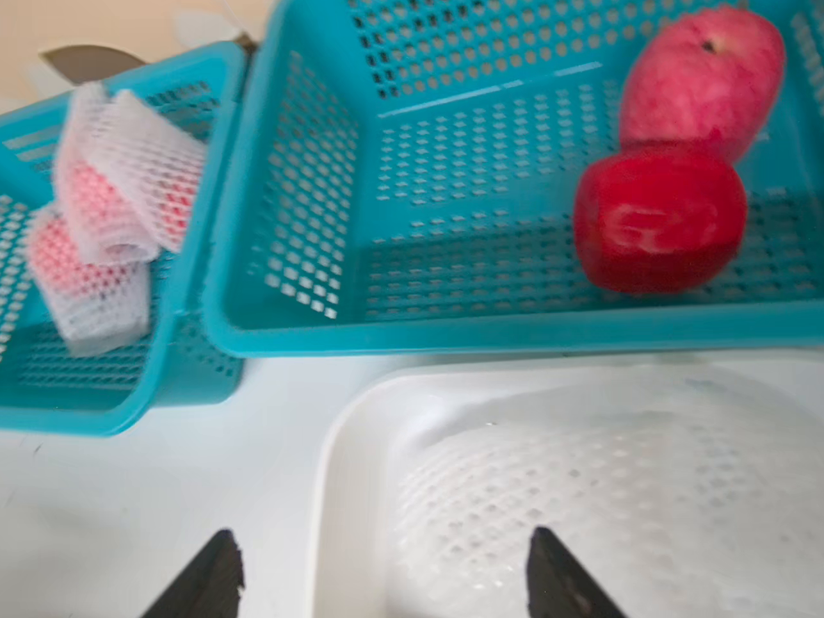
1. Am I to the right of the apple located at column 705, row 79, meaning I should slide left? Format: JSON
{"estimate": false}
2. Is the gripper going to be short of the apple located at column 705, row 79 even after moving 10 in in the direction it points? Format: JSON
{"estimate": false}
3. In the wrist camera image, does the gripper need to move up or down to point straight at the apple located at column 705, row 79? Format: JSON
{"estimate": "up"}
